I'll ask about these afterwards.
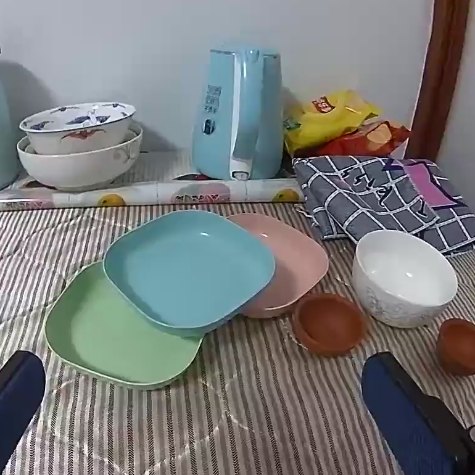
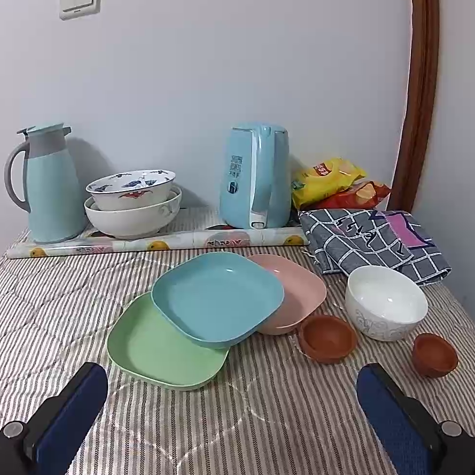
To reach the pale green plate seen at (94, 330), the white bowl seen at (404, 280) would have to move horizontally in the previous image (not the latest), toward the left.
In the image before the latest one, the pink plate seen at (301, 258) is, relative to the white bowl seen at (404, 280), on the left.
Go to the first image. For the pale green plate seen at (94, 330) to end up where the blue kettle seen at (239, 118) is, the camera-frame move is 14.8 centimeters to the right, 24.1 centimeters up and 11.5 centimeters forward.
